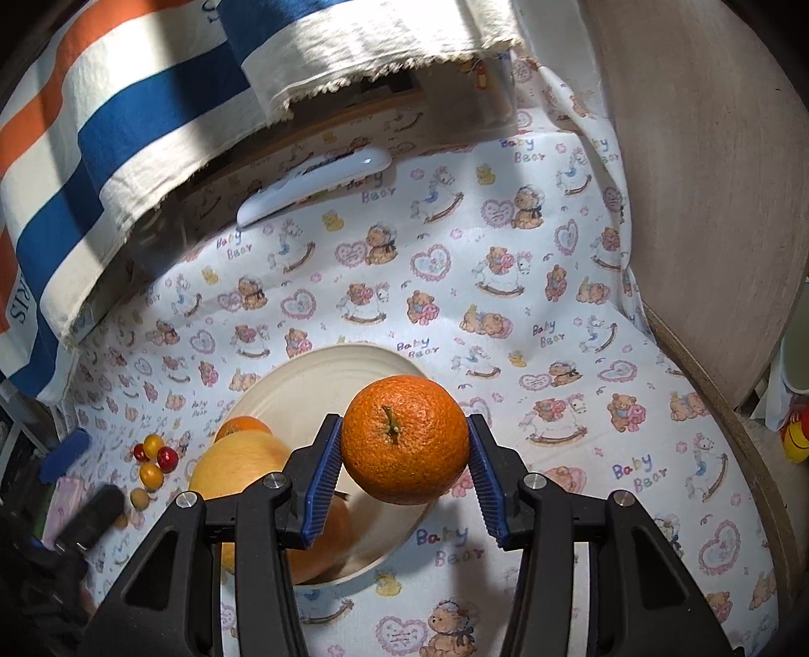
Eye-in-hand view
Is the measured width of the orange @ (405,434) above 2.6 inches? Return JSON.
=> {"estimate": false}
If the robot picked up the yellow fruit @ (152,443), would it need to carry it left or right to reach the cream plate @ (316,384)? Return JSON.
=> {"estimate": "right"}
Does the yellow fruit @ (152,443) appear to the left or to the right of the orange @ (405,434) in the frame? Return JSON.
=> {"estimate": "left"}
